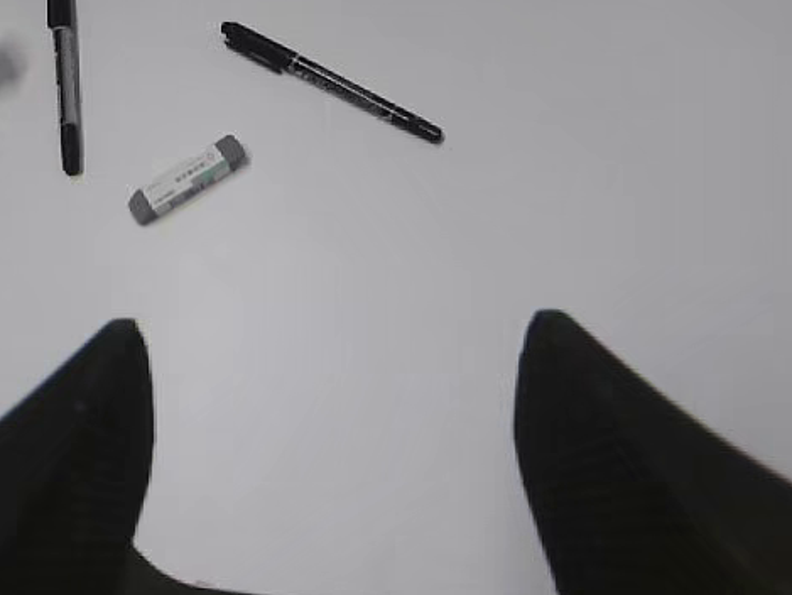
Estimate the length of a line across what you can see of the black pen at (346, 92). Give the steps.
Actual span: about 13.7 cm
Opposite edges: (221, 30), (442, 140)
Span in the image = sqrt((442 - 221)^2 + (140 - 30)^2) = 247 px
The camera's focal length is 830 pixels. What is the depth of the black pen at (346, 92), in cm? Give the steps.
Depth = focal length * actual span / span in the image = 830 * 13.7 / 247 = 46.0 cm
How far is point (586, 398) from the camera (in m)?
0.093
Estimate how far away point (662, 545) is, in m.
0.074
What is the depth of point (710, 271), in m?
0.390
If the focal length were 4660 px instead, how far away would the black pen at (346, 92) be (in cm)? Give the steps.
Depth = focal length * actual span / span in the image = 4660 * 13.7 / 247 = 258.5 cm
